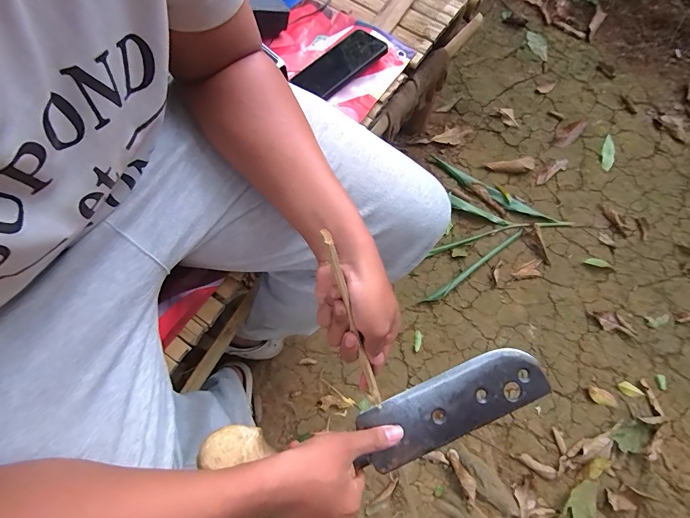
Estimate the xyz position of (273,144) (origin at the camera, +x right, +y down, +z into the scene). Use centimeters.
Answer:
(-6.9, -11.0, 35.9)

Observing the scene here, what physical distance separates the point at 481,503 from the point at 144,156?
933 millimetres

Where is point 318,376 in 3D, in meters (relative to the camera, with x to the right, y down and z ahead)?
(-0.064, 0.283, 0.905)

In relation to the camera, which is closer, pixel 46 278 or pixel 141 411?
pixel 46 278

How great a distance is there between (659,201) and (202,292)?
1.223 metres

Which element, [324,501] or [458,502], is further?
[458,502]

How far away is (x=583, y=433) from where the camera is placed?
886mm

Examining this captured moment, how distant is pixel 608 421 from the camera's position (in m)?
0.893

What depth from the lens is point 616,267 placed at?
99.2cm

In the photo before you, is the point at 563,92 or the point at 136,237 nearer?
the point at 136,237

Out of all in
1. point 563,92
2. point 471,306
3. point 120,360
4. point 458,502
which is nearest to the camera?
point 120,360

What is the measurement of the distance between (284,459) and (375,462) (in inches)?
4.27

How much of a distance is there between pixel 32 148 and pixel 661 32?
165.4 centimetres

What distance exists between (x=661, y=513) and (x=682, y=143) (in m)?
0.997

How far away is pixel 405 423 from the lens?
1.319 feet

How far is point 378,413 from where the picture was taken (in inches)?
15.91

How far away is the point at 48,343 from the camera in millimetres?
339

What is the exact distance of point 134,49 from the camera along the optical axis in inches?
10.06

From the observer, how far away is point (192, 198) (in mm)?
389

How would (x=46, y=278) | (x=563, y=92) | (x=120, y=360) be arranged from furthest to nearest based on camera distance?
1. (x=563, y=92)
2. (x=120, y=360)
3. (x=46, y=278)

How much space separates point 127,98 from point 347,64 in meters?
0.423

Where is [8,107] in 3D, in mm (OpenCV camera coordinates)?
(-180, -81, 199)

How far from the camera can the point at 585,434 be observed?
885 millimetres
